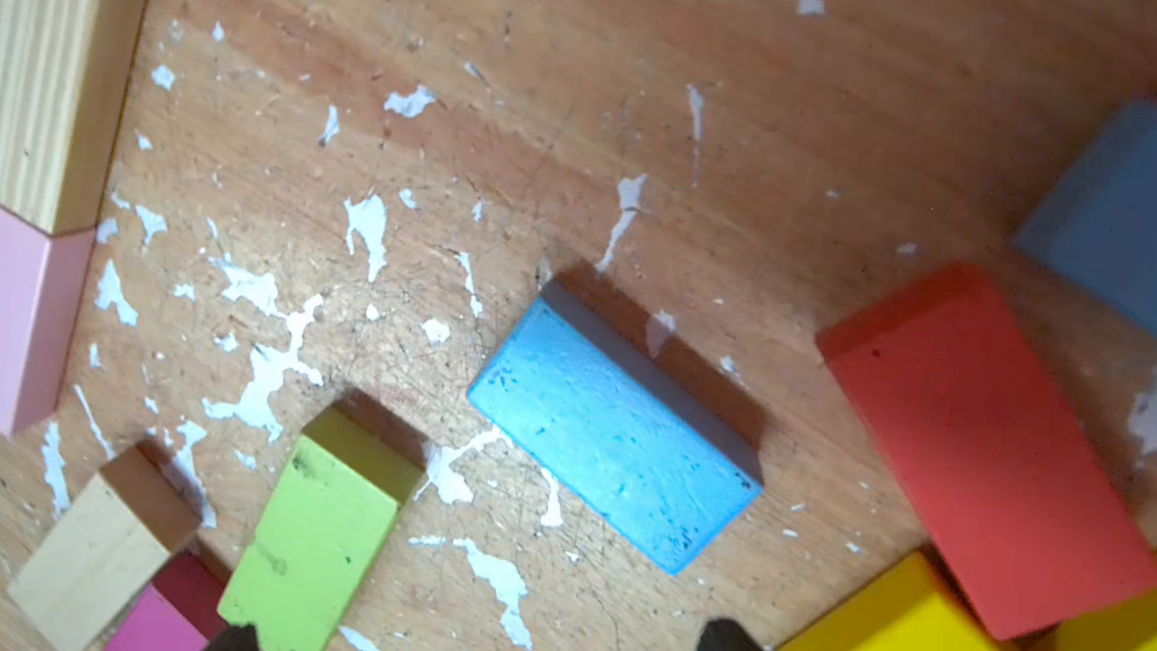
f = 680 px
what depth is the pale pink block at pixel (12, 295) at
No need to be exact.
~18 centimetres
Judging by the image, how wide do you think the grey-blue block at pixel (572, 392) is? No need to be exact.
~3 centimetres
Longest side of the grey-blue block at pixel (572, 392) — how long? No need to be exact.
~6 centimetres
